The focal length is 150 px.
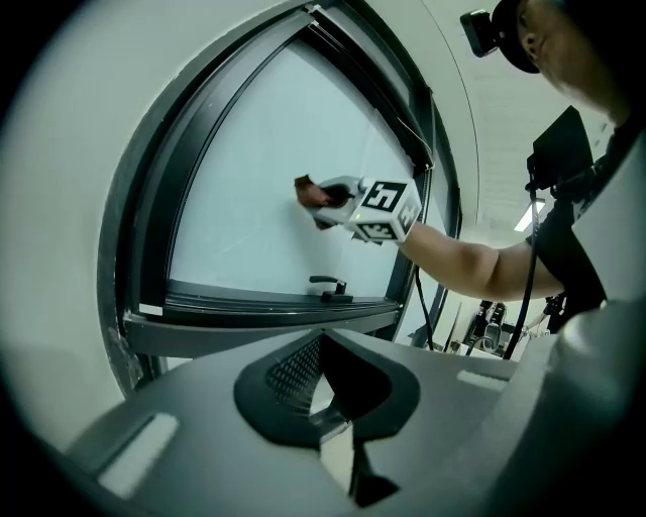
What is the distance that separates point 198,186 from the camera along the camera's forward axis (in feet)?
0.707

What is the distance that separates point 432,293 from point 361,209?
76.06 inches

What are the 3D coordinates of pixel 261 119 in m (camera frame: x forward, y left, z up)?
(0.251, 0.135, 0.296)

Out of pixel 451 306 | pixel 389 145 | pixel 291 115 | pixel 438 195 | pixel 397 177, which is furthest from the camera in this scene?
pixel 451 306

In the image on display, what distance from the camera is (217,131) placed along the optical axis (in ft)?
0.679

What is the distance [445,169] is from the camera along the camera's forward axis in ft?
5.109

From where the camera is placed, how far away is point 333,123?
0.361 m

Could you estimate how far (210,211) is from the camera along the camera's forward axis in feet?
0.787

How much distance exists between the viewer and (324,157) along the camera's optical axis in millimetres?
368

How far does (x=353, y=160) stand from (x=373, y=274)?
1.429ft

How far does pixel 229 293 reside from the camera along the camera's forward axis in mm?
263

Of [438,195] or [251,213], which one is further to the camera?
[438,195]

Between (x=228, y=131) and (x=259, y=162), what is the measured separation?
0.090 m

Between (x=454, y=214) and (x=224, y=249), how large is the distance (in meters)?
2.744

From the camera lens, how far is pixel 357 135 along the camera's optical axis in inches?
16.75

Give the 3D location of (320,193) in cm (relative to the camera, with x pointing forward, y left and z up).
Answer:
(26.3, 0.7, 11.3)

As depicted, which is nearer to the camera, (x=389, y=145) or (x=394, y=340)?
(x=389, y=145)

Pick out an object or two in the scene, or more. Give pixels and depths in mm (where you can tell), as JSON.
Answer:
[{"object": "black window handle", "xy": [335, 294]}, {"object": "cloth", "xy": [308, 188], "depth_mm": 259}, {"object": "glass", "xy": [242, 232]}]
